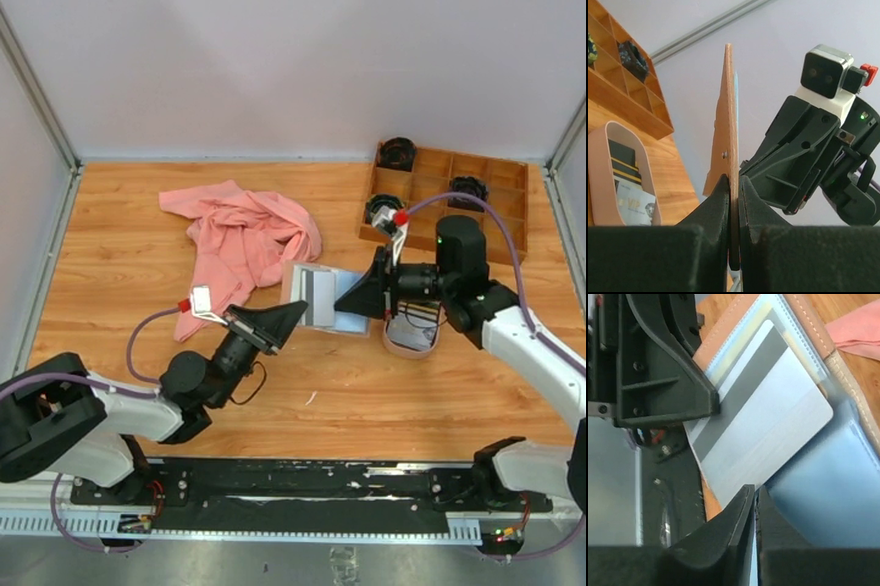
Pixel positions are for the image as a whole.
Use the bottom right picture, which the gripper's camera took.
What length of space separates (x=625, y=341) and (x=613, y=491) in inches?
16.89

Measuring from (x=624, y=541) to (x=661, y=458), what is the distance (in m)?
0.139

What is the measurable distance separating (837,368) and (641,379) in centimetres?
14.0

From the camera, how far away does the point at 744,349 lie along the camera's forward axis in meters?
0.152

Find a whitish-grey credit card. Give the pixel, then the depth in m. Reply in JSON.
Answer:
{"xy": [767, 414], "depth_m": 0.141}

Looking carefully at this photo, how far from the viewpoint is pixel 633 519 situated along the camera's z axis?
1.721ft

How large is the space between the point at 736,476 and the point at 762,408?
0.119ft

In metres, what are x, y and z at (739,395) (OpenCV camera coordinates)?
(0.003, -0.021, 0.155)

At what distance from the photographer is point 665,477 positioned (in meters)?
0.522

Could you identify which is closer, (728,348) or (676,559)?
(676,559)

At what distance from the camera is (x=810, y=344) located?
12.5 cm

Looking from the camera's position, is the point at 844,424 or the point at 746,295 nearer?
the point at 844,424

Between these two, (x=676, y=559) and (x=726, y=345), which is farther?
(x=726, y=345)

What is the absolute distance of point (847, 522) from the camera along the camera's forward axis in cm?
11.5

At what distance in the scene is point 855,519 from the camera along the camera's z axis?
113 mm

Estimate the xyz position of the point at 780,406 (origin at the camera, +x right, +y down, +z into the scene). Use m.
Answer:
(0.020, -0.014, 0.135)

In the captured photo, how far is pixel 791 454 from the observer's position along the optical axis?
13.0 cm

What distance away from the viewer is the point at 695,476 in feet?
1.590
